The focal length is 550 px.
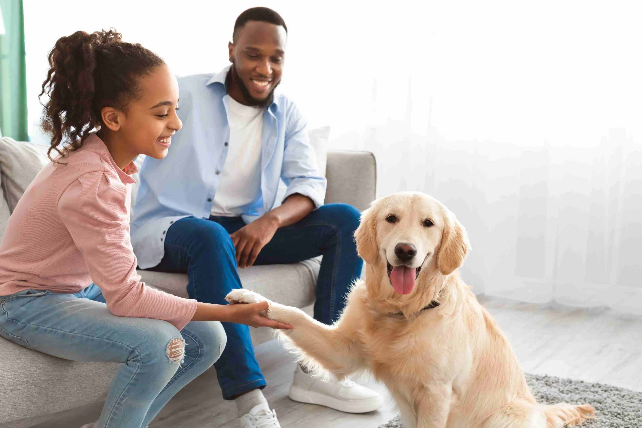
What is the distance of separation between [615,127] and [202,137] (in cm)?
251

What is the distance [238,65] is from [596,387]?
6.50 ft

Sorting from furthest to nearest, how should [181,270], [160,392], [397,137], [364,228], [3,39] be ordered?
1. [397,137]
2. [3,39]
3. [181,270]
4. [364,228]
5. [160,392]

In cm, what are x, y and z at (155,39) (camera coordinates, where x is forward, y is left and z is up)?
(388, 117, 124)

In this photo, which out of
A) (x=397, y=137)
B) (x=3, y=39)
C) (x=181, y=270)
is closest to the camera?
(x=181, y=270)

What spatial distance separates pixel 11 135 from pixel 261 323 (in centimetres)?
263

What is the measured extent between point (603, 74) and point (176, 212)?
2688 millimetres

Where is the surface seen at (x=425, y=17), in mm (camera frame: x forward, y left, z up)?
(3742, -713, 1343)

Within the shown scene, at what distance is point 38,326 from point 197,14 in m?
3.23

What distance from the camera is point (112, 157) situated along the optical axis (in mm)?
1429

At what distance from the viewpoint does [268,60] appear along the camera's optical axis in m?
2.26

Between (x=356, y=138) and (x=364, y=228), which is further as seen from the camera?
(x=356, y=138)

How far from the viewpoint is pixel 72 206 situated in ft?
4.02

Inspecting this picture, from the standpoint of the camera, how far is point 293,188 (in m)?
2.27

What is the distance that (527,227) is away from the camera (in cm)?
362

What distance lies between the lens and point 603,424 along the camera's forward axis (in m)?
1.93

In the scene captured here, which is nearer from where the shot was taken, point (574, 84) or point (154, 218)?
point (154, 218)

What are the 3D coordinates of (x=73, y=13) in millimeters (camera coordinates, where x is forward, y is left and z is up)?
(3467, 1571, 1270)

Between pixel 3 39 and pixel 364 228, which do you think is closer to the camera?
pixel 364 228

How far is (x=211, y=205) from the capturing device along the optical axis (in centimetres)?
218

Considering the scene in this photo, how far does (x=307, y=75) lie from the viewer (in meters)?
4.18

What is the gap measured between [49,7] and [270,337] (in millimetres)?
2618

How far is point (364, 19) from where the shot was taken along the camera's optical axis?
3.96 meters
